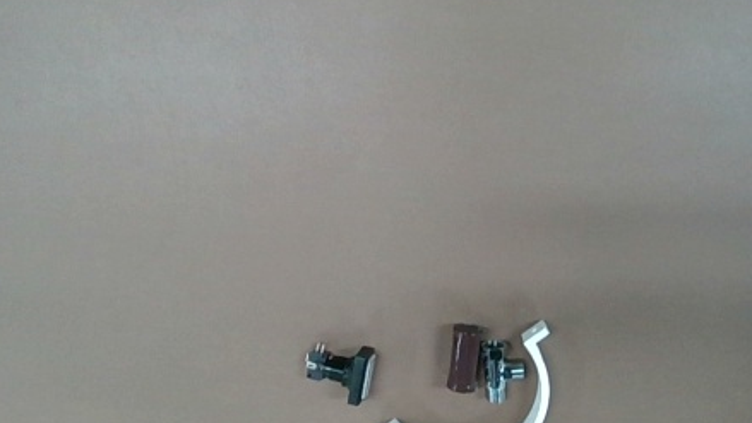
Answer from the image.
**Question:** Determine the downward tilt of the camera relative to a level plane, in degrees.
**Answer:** 82

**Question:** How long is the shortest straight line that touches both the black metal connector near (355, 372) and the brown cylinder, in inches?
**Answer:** 2.7

